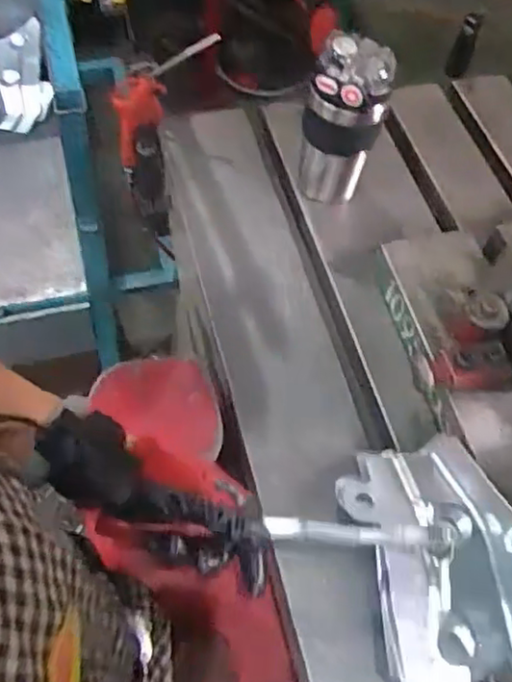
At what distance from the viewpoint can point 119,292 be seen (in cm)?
106.7

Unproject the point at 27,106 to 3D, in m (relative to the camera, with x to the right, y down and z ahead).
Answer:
(-0.419, -0.431, 1.149)

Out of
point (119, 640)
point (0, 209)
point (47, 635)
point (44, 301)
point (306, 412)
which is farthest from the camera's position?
point (0, 209)

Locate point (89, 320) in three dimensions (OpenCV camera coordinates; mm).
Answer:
(-267, -33, 1027)

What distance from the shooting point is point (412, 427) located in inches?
24.86

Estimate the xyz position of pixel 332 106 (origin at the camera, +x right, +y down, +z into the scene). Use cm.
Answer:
(7.5, -23.0, 62.8)

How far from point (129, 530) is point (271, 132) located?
456 millimetres

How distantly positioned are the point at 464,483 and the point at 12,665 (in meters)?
0.416

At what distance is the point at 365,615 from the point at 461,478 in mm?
137

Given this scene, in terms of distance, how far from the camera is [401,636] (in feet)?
1.624

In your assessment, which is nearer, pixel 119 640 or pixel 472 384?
pixel 119 640

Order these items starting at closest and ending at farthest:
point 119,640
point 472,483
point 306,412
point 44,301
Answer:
1. point 119,640
2. point 472,483
3. point 306,412
4. point 44,301

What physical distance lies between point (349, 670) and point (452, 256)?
1.269 feet

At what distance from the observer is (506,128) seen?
0.814m

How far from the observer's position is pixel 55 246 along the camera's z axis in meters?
1.074

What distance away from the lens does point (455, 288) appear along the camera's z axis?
64.5 cm

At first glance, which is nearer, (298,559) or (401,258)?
(298,559)

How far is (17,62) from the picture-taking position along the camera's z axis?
1119 millimetres

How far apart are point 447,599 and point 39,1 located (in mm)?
1098

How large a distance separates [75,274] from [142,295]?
0.382ft

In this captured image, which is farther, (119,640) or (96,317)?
(96,317)

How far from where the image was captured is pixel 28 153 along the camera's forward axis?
45.43 inches

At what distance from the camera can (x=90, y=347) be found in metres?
1.045
